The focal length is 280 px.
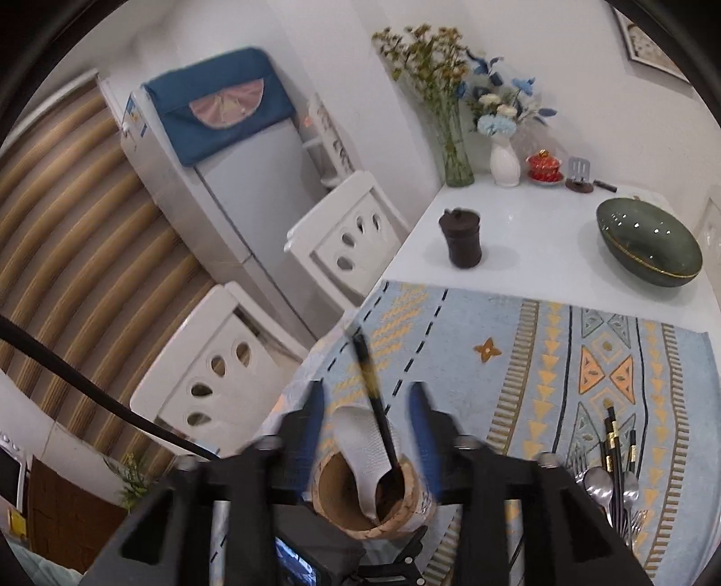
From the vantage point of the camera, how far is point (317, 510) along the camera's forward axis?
194 millimetres

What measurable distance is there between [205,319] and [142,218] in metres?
1.085

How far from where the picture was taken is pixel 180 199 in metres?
0.784

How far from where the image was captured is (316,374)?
0.453 metres

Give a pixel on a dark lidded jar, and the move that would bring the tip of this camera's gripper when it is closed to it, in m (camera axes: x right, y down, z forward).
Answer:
(461, 239), offset (0.178, -0.180, 0.332)

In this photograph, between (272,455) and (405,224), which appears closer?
(272,455)

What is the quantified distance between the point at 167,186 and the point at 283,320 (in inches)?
29.19

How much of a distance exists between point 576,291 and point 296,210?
1007 millimetres

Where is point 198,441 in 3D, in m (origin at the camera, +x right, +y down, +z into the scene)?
(-0.338, 0.255, 0.464)

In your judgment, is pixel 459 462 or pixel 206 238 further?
pixel 206 238

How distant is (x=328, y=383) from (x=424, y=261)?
0.327 meters

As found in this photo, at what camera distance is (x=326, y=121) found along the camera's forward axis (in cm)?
70.2

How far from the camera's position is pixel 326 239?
596mm

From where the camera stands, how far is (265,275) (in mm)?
1015

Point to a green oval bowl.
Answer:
(649, 244)

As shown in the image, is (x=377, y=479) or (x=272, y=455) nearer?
(x=272, y=455)

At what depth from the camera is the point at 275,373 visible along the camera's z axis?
1.955ft

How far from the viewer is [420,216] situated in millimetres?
852

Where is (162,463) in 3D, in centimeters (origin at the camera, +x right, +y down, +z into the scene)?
(-115.4, 84.1, 114.2)
